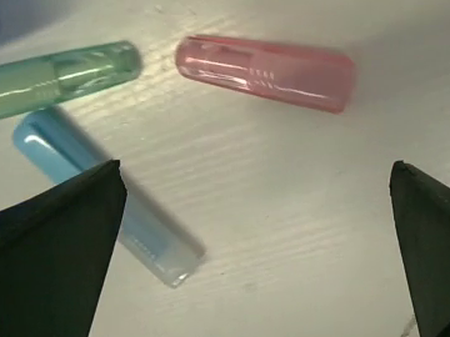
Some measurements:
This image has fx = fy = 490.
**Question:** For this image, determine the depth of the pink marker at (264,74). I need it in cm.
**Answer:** 22.9

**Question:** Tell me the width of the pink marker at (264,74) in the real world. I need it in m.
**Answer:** 0.026

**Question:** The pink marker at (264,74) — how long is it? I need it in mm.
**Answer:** 86

